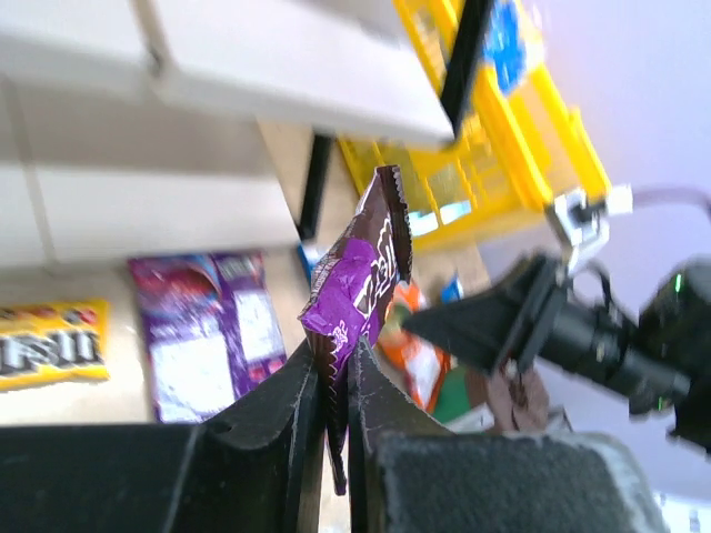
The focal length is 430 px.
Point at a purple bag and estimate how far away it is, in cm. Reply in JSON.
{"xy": [211, 328], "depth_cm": 36.2}
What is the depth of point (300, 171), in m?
0.554
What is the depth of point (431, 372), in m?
0.522
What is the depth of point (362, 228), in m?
0.143
